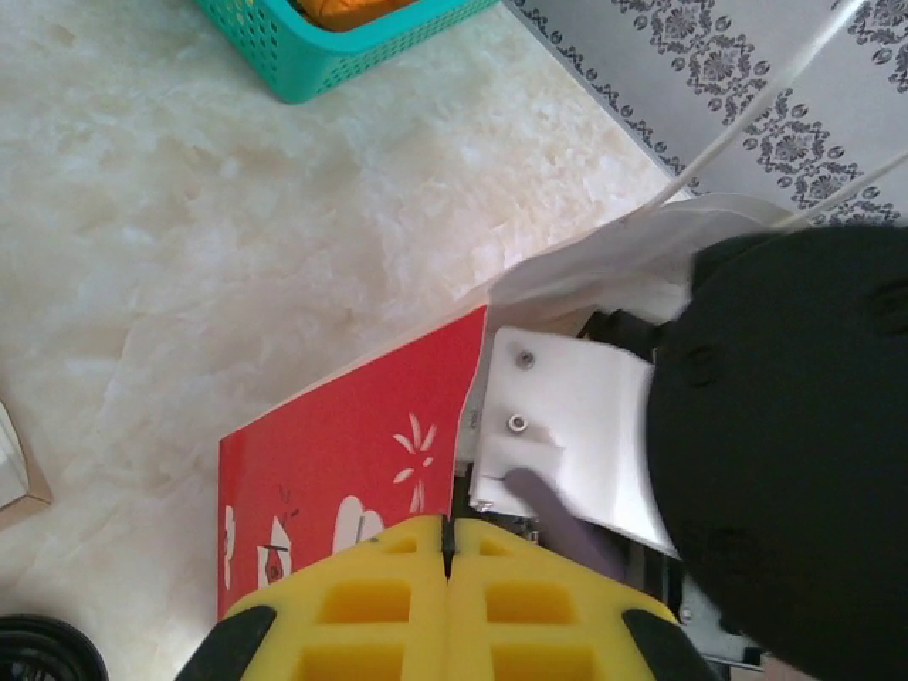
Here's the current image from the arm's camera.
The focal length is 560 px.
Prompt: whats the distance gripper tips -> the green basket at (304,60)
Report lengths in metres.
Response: 0.349 metres.

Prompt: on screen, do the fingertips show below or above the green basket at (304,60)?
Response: Below.

